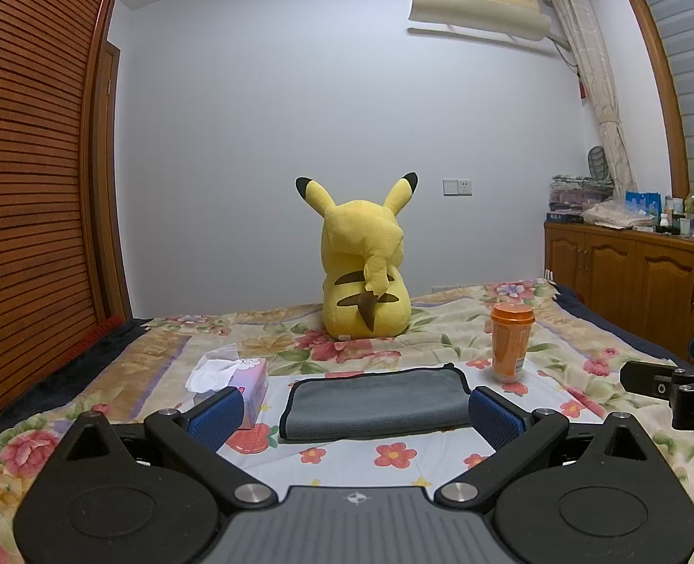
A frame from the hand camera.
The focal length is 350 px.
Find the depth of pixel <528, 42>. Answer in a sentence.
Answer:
Pixel <528, 42> lies at roughly 1.69 metres from the camera.
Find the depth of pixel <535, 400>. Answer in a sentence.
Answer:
Pixel <535, 400> lies at roughly 0.50 metres from the camera.
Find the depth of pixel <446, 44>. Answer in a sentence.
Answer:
Pixel <446, 44> lies at roughly 1.70 metres from the camera.
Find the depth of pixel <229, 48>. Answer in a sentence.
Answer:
Pixel <229, 48> lies at roughly 1.63 metres from the camera.
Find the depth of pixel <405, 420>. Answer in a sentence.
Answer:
Pixel <405, 420> lies at roughly 0.46 metres from the camera.
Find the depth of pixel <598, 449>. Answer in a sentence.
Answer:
Pixel <598, 449> lies at roughly 0.06 metres from the camera.
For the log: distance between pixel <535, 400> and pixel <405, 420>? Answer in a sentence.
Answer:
A straight line from pixel <535, 400> to pixel <405, 420> would be 0.23 metres long.
